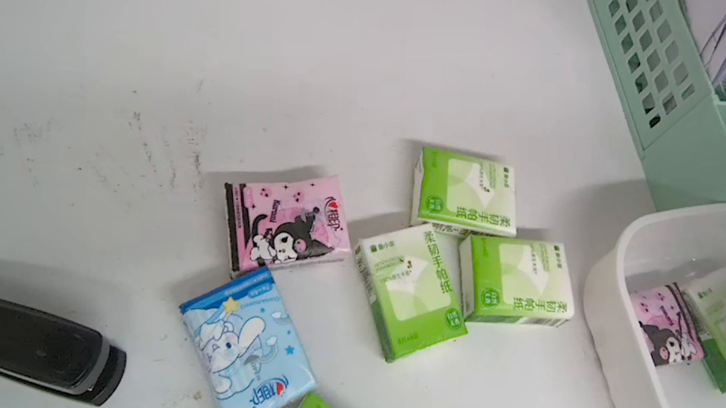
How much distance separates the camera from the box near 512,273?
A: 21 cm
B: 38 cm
B
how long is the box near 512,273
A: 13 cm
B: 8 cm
B
